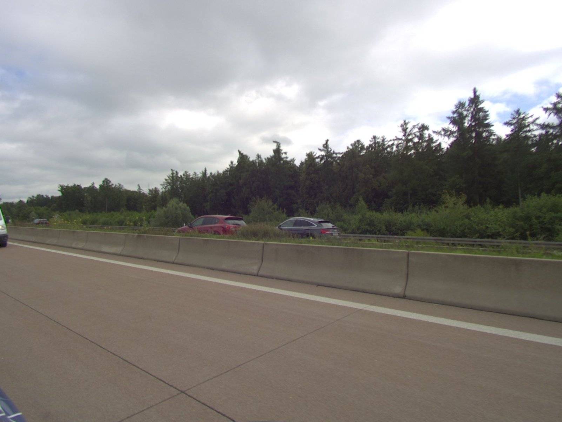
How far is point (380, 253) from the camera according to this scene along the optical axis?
669cm

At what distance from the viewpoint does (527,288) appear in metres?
5.24

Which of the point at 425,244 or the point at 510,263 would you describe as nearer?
the point at 510,263

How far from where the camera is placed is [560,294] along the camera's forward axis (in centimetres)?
503

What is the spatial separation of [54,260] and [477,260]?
12567 millimetres

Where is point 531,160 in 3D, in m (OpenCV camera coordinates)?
(46.17, -9.12, 66.97)

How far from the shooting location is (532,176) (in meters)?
68.8

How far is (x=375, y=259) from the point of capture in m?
6.73

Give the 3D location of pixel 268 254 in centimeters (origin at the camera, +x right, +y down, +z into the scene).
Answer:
(-31, 100, 841)

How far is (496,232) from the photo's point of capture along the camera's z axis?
133ft

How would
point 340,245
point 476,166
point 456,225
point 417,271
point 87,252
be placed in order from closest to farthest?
1. point 417,271
2. point 340,245
3. point 87,252
4. point 456,225
5. point 476,166

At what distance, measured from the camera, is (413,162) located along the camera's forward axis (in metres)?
79.4

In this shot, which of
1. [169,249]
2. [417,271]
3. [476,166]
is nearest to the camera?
[417,271]

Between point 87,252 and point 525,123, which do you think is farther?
point 525,123

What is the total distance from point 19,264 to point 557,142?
265 feet

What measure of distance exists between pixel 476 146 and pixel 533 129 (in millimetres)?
9824

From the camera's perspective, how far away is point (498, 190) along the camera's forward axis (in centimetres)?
7772

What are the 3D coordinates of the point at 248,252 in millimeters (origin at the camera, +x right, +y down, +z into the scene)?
(-837, 1021, 8839)

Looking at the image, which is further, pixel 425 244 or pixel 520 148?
pixel 520 148

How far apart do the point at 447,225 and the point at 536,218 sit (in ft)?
28.1

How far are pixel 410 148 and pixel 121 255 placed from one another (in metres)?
76.6

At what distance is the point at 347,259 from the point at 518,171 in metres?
77.1

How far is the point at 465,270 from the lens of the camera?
5.80 meters
